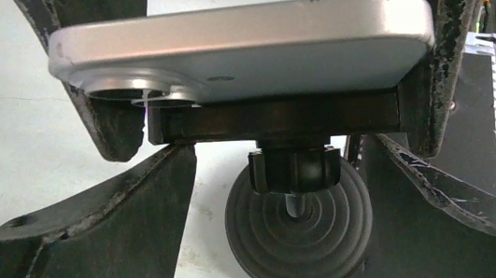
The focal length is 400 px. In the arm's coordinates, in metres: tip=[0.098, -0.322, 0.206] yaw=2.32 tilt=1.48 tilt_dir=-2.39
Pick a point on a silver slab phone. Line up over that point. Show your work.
Silver slab phone: pixel (342, 43)
Going straight down, the gripper lands at: (282, 255)
Gap right in the picture ≈ 0.015 m
Gap up in the picture ≈ -0.025 m, after correcting for the viewing angle (in raw pixels, the point is above the landing spot)
Picture right, in the arm's axes = (cos(yaw), sin(yaw)) = (cos(2.32), sin(2.32)) = (-0.681, 0.732)
Picture up, in the arm's axes = (-sin(yaw), cos(yaw)) = (-0.732, -0.681)
Move = gap right × picture right + gap up × picture up = 0.015 × (-0.681, 0.732) + (-0.025) × (-0.732, -0.681) = (0.008, 0.028) m
New position = tip + move = (0.098, -0.322) + (0.008, 0.028) = (0.106, -0.294) m
Distance to move = √(0.008² + 0.028²) = 0.029 m
Lined up to begin with (within 0.02 m)? 0.029 ≥ 0.02, so no
